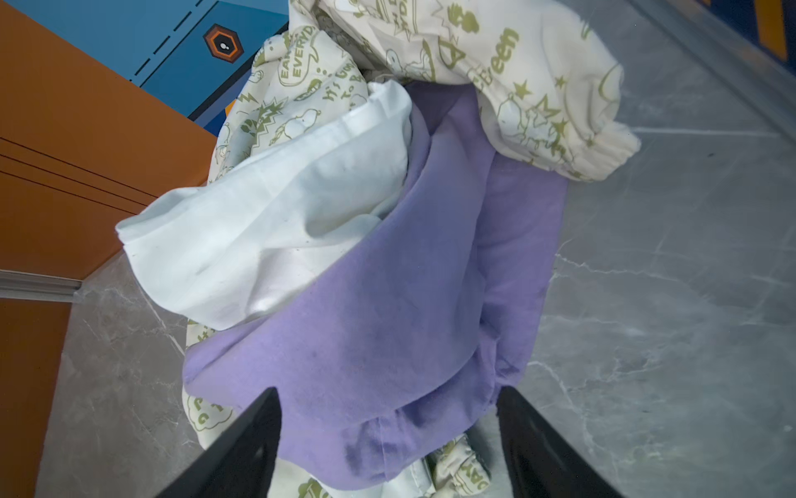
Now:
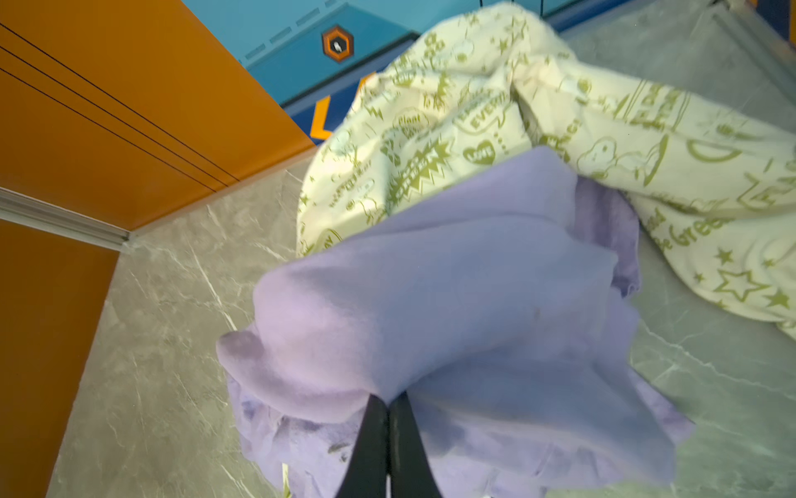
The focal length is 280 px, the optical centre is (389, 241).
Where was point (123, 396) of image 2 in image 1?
[84, 444]
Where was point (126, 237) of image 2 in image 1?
[78, 286]
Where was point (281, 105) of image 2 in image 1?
[190, 117]
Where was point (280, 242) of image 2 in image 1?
hidden
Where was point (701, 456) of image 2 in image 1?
[584, 351]
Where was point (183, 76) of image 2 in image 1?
[78, 106]
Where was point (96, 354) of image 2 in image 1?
[57, 408]
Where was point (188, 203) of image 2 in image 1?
hidden
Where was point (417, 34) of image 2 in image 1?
hidden
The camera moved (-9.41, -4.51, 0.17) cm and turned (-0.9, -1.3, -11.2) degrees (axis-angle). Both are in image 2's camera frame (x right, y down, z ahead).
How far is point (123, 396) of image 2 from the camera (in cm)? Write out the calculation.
Same point in image 1: (84, 444)
Lens distortion: small, but non-square pixels can throw off triangulation
Depth by eye: about 49.6 cm
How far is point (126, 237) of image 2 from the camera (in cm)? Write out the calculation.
Same point in image 1: (78, 286)
Lens distortion: small
Corrected for the turn = (78, 286) rotated by (0.9, 1.3, 11.2) degrees = (90, 221)
Parallax in x = 90 - 126 = -36 px
Pixels from centre = 90 - 389 = -299 px
Depth = (focal length * move right - pixels from centre * move ahead) / parallax = (280 * (-9.41) - (-299) * 0.17) / (-36) = (-2634.8 - (-50.83)) / (-36) = -2583.97 / (-36) = 71.8 cm
